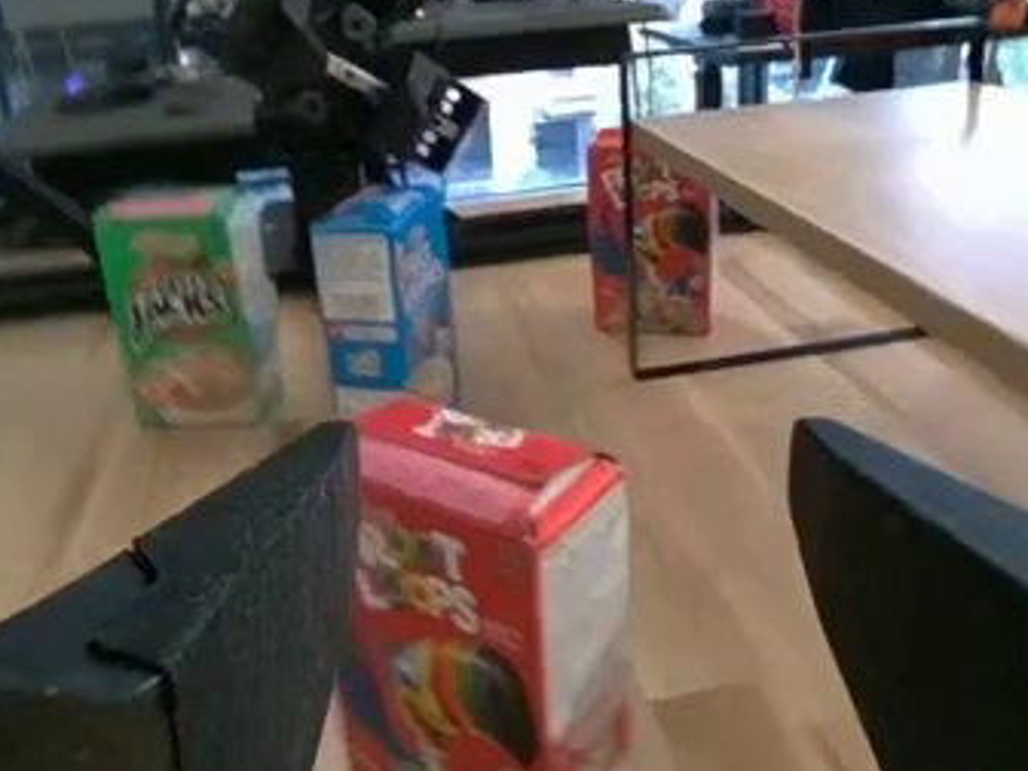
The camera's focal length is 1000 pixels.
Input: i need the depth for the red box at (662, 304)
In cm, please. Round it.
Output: 60 centimeters
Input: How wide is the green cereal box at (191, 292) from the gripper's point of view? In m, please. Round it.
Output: 0.08 meters
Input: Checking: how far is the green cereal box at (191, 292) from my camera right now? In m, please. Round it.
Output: 0.52 meters
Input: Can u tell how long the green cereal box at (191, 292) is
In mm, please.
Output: 126 millimeters
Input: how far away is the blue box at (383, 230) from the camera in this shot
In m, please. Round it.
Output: 0.45 meters
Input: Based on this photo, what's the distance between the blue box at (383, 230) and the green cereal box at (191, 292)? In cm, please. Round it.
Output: 13 centimeters
